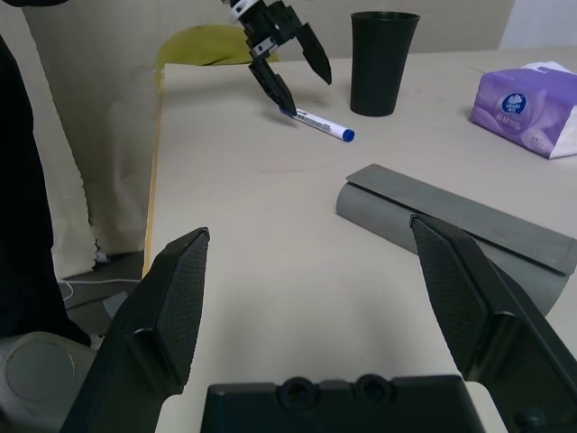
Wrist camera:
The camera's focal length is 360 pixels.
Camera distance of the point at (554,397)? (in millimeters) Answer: 66mm
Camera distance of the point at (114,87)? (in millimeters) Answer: 1011mm
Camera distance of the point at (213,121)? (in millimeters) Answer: 463mm
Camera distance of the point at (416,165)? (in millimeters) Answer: 371mm
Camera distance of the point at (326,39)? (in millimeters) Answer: 1095mm
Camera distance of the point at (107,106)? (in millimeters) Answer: 1035mm
